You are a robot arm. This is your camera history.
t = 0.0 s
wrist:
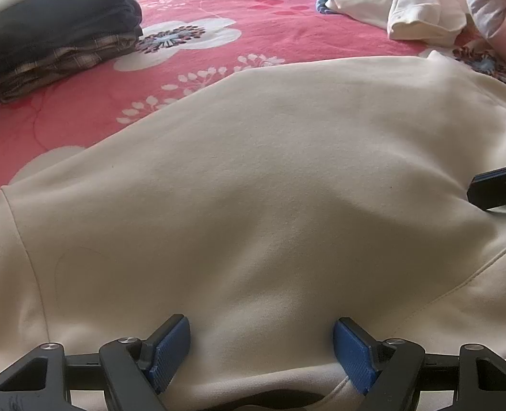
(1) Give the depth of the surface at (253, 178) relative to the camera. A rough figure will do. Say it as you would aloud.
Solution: seven inches
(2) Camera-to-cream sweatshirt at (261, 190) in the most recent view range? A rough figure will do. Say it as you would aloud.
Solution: seven inches
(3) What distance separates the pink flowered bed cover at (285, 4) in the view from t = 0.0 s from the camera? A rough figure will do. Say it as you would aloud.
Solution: twenty-six inches
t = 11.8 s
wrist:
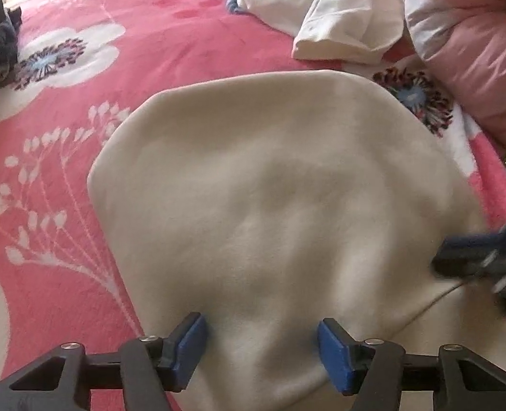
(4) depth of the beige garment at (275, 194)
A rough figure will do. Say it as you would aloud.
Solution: seven inches
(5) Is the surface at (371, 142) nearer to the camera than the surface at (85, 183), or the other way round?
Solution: the surface at (371, 142)
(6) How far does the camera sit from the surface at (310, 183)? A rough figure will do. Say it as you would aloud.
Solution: seven inches
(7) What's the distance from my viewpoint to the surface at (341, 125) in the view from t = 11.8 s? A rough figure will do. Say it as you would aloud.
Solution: nine inches
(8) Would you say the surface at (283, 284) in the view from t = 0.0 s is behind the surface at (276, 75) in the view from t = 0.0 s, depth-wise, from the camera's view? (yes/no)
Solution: no
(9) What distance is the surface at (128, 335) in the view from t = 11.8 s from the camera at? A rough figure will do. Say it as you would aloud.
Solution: eight inches
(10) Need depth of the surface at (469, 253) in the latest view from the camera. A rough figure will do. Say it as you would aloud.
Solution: seven inches
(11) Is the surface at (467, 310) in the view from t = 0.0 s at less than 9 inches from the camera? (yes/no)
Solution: yes
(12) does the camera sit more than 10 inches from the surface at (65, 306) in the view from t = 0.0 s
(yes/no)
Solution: no
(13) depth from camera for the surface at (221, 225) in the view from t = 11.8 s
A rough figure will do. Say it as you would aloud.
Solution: seven inches
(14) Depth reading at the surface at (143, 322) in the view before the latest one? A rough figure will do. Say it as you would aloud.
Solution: six inches
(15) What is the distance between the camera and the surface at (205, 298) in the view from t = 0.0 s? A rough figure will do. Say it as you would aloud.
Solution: six inches
